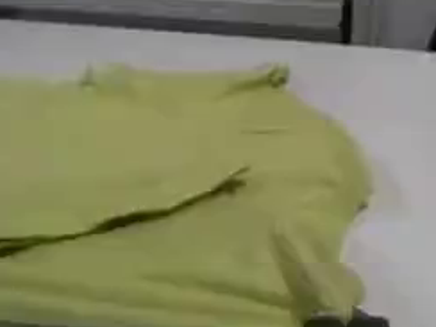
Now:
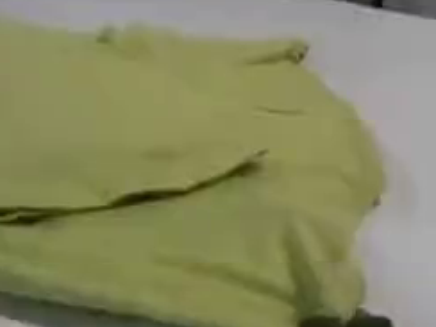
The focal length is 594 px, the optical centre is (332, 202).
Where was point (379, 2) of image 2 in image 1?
[347, 38]
